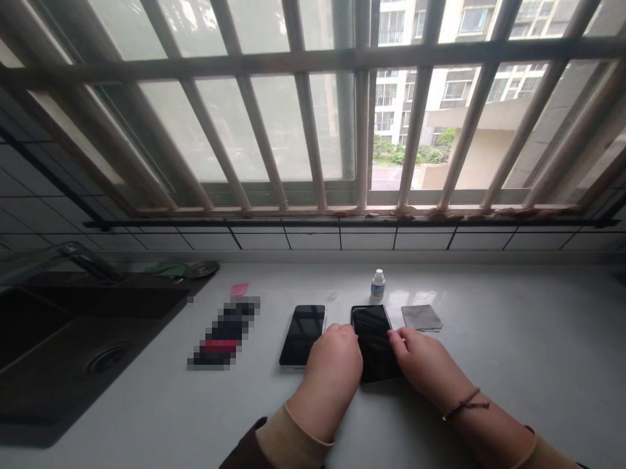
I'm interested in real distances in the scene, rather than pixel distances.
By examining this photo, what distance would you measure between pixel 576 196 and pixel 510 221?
15.5 centimetres

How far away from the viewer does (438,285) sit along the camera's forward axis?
0.479m

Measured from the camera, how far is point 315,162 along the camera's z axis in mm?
453

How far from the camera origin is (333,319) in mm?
452

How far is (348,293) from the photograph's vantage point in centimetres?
51.1

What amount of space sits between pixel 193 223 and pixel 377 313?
1.896ft

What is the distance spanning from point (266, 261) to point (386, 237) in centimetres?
36.4

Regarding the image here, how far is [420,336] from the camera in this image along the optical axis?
321 millimetres

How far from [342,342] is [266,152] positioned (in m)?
0.499

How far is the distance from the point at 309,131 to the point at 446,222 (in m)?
0.416

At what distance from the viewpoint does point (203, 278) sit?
2.144 feet

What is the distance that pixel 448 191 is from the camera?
445 mm

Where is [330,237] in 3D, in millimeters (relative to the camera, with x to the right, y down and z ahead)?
(53, 10, 591)

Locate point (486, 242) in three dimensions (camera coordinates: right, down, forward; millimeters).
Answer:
(475, 28, 505)

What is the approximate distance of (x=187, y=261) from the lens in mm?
714

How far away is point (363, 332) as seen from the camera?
41.3 cm

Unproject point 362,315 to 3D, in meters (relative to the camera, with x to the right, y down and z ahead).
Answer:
(0.107, 0.234, 0.440)
